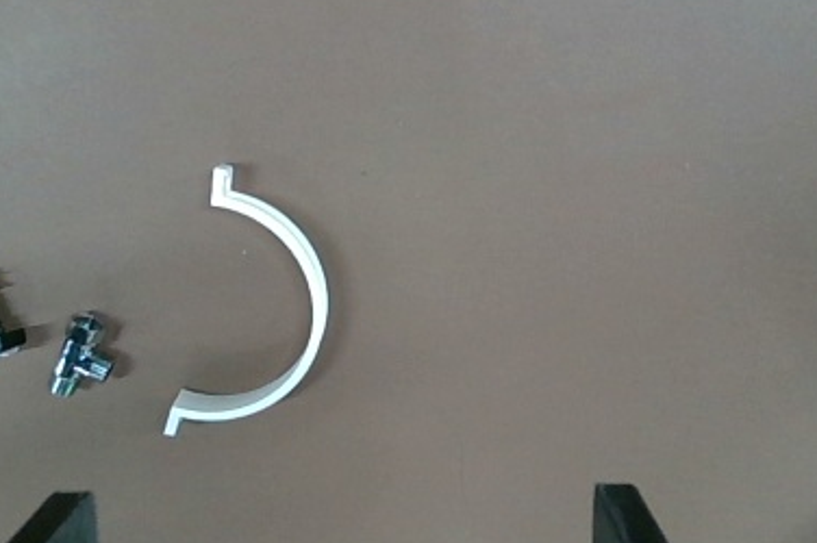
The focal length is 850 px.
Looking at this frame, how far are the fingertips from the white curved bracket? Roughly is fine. The fingertips are 442 mm from the white curved bracket.
